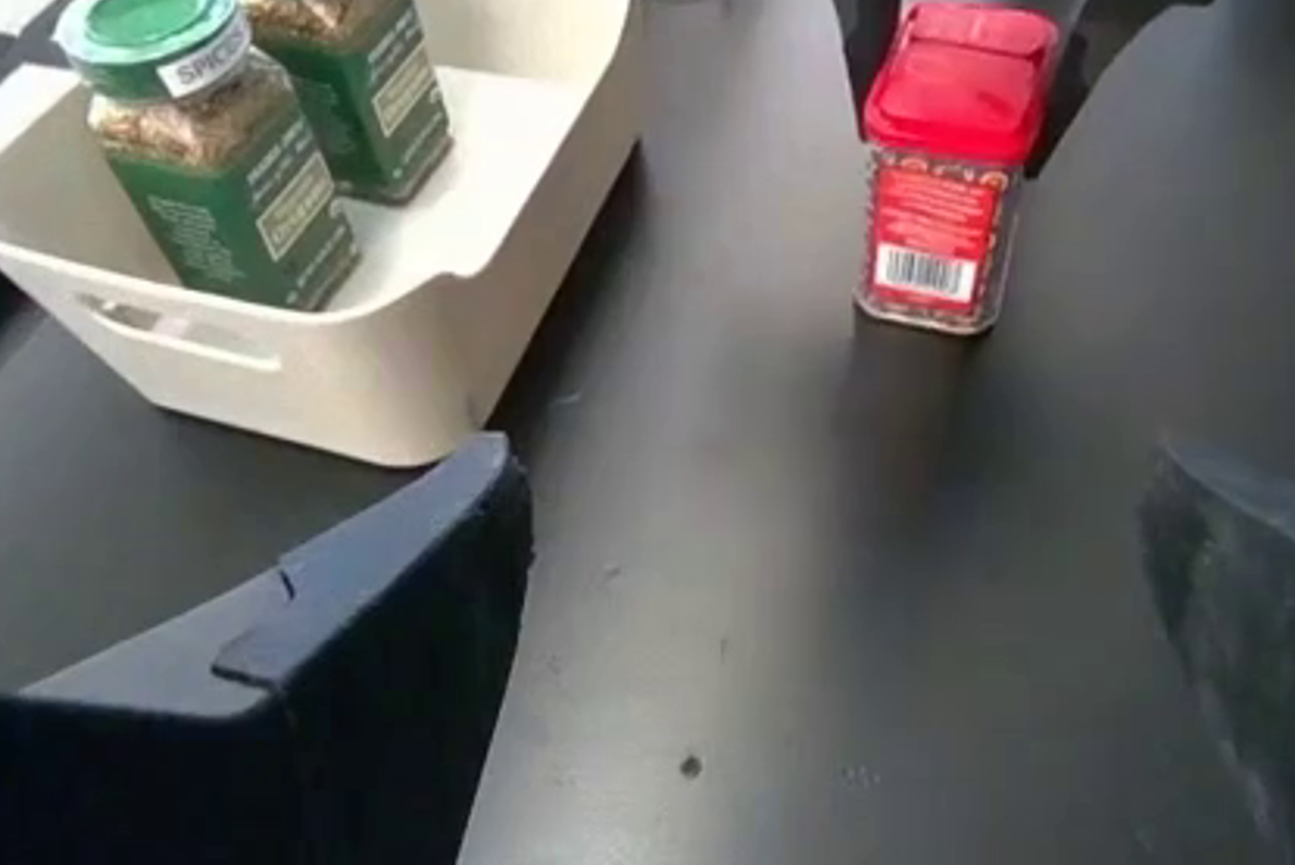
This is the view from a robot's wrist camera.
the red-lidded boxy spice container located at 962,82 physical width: 4 cm.
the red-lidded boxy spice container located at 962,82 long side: 10 cm.
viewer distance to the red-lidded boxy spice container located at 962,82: 28 cm.
